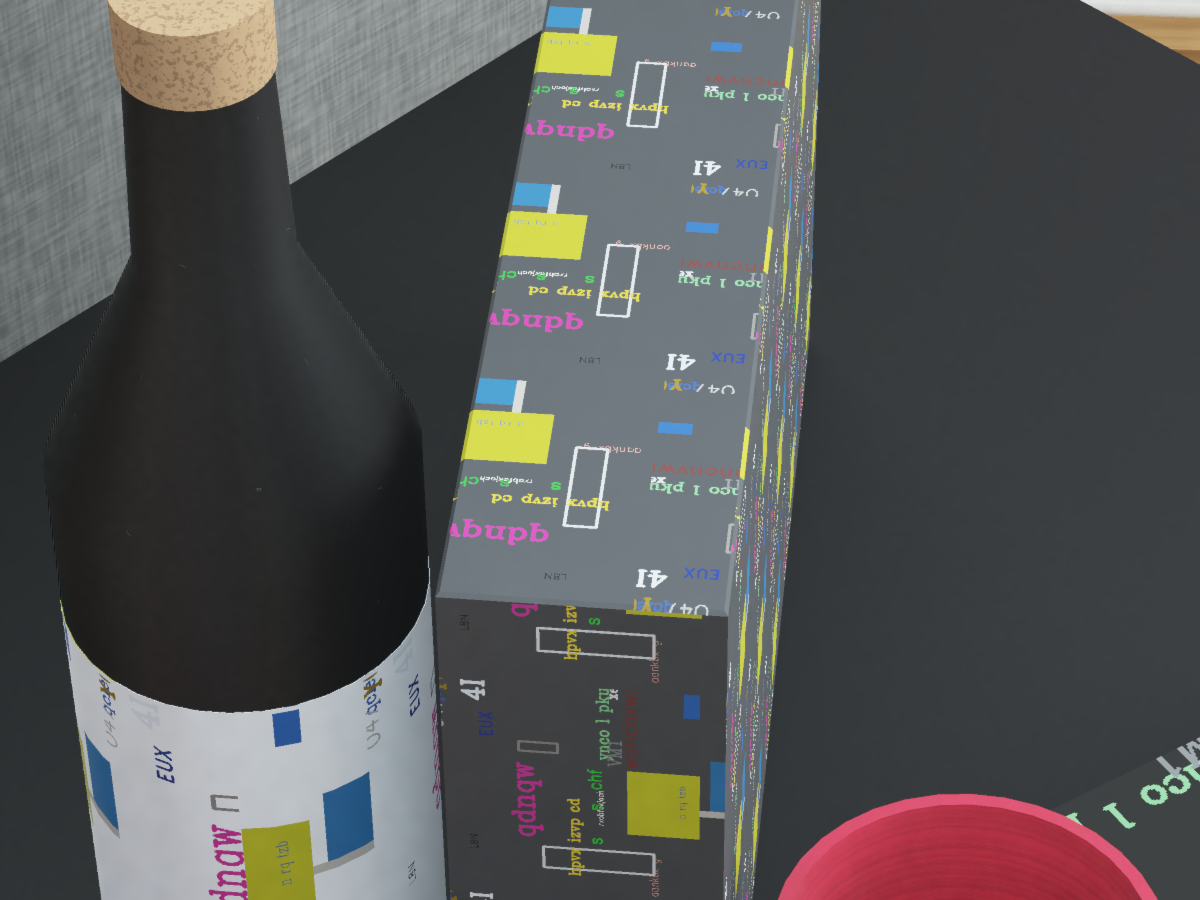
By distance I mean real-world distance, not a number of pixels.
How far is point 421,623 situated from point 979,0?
46.0cm

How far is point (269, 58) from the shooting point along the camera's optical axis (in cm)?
75.4

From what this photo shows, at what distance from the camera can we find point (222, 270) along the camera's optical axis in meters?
0.775

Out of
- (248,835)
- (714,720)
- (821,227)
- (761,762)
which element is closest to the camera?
(714,720)

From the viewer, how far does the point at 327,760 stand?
0.839 m

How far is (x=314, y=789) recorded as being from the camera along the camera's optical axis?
0.843 metres

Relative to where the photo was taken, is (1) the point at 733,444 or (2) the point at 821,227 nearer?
(1) the point at 733,444

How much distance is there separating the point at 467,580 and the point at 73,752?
0.268m

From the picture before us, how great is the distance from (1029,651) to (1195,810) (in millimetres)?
94

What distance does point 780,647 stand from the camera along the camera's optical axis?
3.431 ft

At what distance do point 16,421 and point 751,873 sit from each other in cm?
26.4

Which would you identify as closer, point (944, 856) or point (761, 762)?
point (944, 856)

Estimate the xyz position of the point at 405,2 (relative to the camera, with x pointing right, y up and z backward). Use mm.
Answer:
(-56, 128, -1182)

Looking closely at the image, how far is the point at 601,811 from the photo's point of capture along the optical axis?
0.814 m

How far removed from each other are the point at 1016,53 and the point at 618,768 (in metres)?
0.473

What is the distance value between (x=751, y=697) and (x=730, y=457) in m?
0.111

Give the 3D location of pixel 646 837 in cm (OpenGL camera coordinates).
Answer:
(0.9, -7.7, -81.8)

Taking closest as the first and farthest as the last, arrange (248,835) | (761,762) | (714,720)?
(714,720) → (248,835) → (761,762)

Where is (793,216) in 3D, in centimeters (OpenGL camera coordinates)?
(4.5, 5.5, -96.4)

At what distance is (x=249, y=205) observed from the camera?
0.768 meters

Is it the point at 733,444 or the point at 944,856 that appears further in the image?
the point at 944,856

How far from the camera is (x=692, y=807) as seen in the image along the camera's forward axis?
81.1cm

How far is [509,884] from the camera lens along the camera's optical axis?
2.729ft
